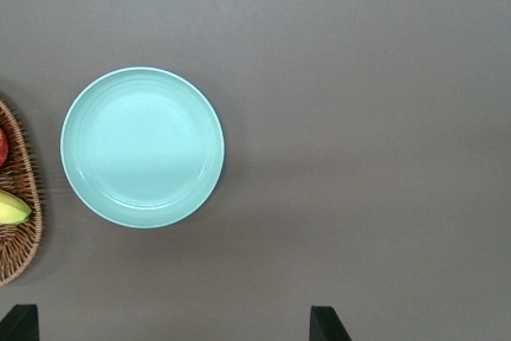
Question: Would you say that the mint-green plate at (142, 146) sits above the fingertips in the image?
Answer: yes

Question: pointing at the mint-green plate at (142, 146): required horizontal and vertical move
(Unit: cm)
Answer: 6.8 left / 2.1 up

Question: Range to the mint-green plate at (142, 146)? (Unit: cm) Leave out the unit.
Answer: 57.5

